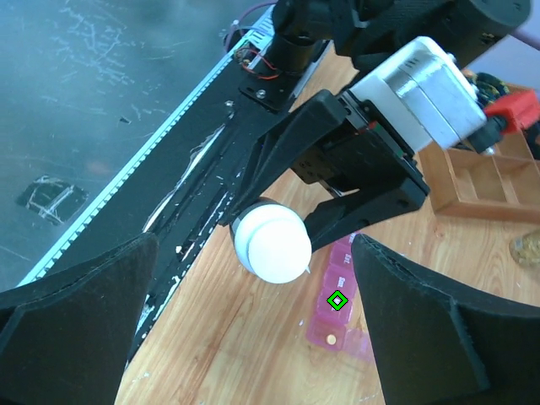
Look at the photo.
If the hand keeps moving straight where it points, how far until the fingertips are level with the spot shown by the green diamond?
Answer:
Around 6.8 cm to go.
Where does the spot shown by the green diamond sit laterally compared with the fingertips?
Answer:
Roughly 8.4 cm to the right for the spot shown by the green diamond.
